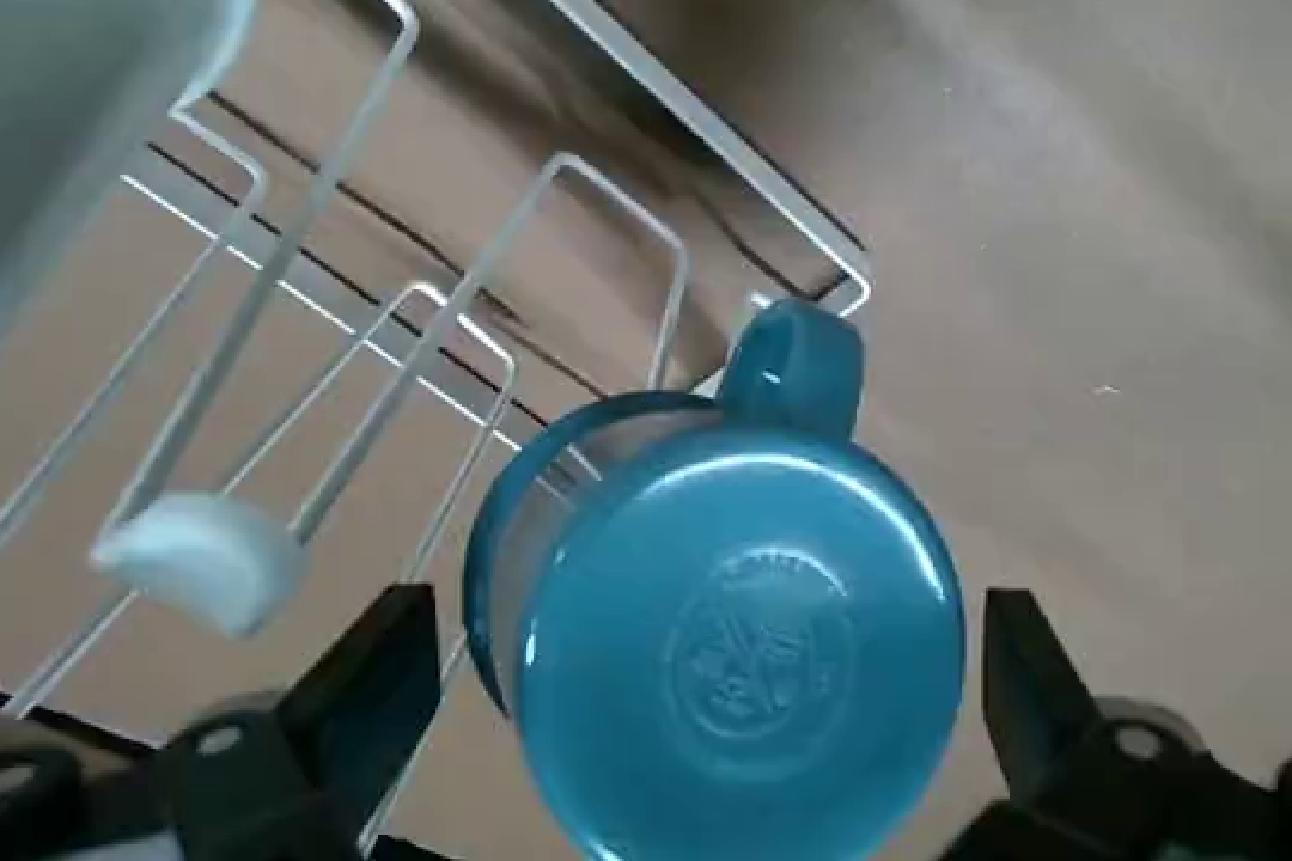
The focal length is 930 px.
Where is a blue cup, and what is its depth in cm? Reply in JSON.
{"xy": [716, 606], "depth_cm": 12.4}
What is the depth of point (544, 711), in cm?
11.8
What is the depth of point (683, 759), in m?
0.122
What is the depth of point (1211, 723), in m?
0.406
